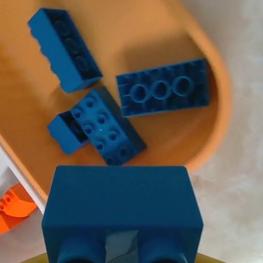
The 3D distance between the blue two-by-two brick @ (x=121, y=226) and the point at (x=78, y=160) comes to 217 mm.
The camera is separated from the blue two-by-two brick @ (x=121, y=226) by 58 mm.
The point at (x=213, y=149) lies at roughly 171 mm from the camera.
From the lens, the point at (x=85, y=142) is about 255 mm away.
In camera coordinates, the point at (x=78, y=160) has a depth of 270 mm.
